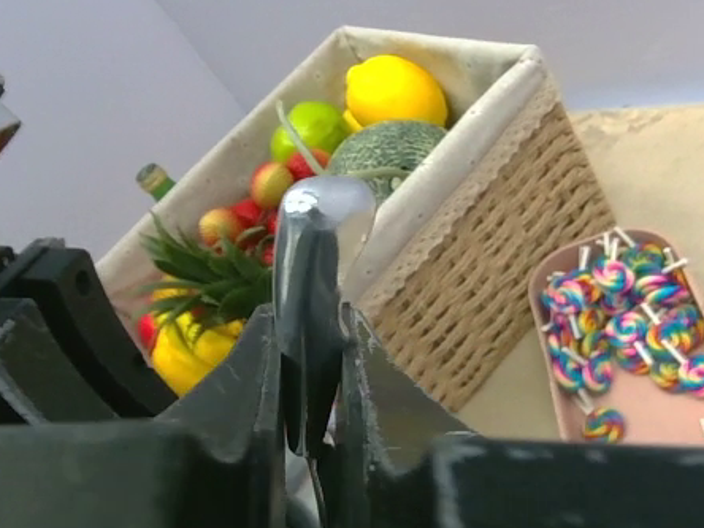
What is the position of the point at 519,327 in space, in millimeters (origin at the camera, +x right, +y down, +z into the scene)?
(126, 48, 481)

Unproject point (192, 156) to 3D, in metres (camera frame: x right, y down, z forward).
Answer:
(-0.232, -0.157, 0.892)

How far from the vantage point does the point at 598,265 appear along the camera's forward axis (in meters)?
0.431

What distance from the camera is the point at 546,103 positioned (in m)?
0.408

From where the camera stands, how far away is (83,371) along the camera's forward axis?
17.8 centimetres

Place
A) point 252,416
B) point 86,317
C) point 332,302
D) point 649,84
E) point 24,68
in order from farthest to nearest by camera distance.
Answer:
point 24,68, point 649,84, point 86,317, point 332,302, point 252,416

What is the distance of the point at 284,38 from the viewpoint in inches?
30.23

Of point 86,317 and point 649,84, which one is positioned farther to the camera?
point 649,84

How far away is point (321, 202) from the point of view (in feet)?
0.322

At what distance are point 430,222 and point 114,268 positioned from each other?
0.296 m

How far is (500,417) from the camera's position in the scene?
459 mm

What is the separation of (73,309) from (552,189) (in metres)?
0.361

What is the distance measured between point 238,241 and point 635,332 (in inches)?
11.28

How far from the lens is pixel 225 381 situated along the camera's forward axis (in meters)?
0.101

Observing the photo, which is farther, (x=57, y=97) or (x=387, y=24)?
(x=57, y=97)

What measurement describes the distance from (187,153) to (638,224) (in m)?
0.616

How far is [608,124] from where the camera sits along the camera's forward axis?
1.902 ft

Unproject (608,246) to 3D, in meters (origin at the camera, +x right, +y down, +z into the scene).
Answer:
(0.179, -0.012, 0.445)

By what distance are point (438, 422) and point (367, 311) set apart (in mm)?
299

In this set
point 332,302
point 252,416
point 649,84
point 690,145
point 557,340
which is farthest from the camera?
point 649,84

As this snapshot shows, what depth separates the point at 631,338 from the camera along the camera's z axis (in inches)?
16.39

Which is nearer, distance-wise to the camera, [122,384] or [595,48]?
[122,384]

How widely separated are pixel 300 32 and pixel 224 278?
0.445 m
